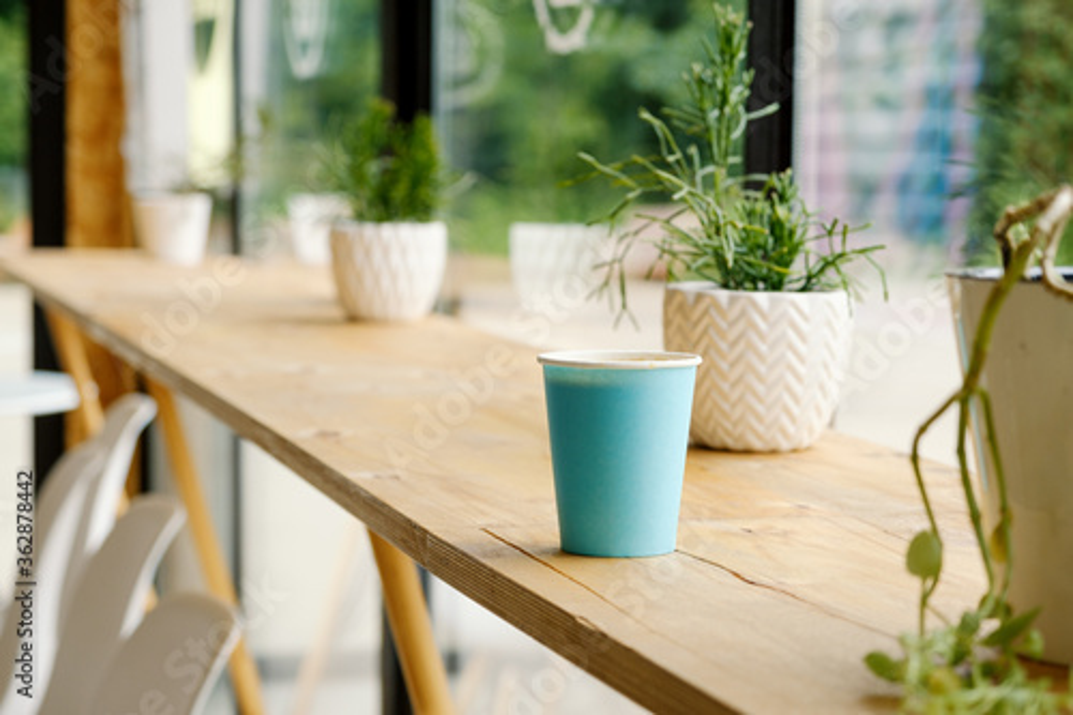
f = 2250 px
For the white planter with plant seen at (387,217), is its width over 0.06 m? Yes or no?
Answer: yes
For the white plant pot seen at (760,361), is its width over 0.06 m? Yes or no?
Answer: yes
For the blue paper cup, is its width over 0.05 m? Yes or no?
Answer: yes
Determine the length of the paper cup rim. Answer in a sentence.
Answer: The length of the paper cup rim is about 0.09 m.
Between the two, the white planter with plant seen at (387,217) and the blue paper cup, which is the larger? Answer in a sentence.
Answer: In the comparison of the white planter with plant seen at (387,217) and the blue paper cup, the larger is the white planter with plant.
